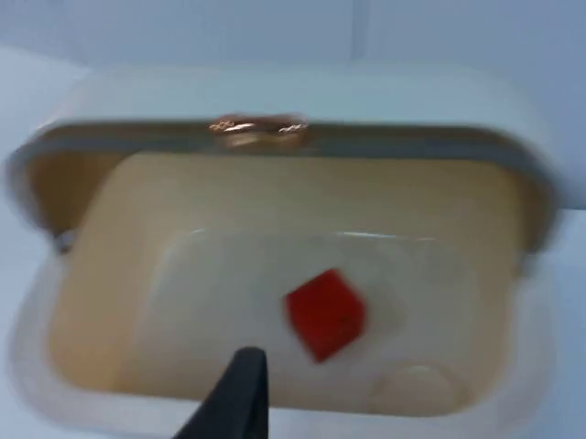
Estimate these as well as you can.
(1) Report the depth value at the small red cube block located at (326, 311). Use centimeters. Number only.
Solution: 47
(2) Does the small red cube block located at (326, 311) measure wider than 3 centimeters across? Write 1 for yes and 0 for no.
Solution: 1
